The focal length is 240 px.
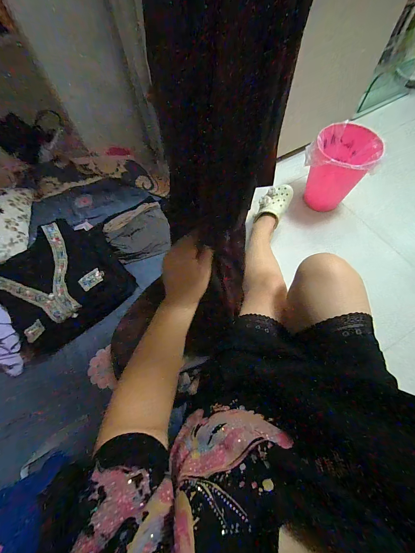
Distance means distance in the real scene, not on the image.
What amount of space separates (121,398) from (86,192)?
852 millimetres

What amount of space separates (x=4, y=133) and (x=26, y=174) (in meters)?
0.21

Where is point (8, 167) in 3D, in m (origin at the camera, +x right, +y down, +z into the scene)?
(-0.875, -0.478, 1.075)

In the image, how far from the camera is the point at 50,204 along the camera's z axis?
3.003 ft

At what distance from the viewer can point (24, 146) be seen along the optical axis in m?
1.00

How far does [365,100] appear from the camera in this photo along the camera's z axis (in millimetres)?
1514

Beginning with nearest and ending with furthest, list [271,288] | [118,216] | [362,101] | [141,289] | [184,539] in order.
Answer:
1. [184,539]
2. [271,288]
3. [141,289]
4. [118,216]
5. [362,101]

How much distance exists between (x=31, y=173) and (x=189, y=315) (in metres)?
1.00

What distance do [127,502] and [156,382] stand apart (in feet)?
0.50

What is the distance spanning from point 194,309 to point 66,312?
0.40m

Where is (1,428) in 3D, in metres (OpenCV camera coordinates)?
(-0.548, 0.405, 0.653)

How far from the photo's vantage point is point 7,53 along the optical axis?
0.86 m

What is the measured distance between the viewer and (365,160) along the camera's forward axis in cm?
100.6

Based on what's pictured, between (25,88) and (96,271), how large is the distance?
85.0 cm

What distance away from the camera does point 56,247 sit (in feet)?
2.18

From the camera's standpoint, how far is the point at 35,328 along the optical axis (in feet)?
2.04

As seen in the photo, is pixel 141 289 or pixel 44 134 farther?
pixel 44 134

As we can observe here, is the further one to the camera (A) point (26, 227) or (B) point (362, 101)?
(B) point (362, 101)

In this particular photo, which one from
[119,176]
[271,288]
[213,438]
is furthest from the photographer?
[119,176]

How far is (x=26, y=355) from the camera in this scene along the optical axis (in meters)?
0.70

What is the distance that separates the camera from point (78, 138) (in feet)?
2.98

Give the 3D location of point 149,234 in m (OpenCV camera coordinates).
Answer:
(-0.189, -0.137, 0.803)
